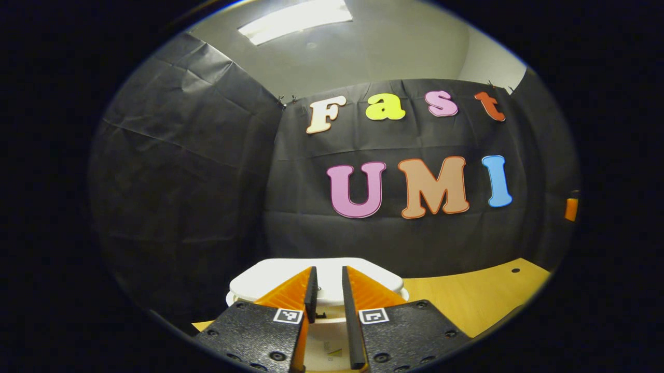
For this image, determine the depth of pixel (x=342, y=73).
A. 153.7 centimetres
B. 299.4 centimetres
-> A
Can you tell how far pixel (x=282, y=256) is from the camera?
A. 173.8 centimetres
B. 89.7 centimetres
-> B
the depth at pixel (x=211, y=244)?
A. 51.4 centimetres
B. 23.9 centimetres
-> A
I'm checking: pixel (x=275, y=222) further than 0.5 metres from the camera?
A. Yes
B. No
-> A
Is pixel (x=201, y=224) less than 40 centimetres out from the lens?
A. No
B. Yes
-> A
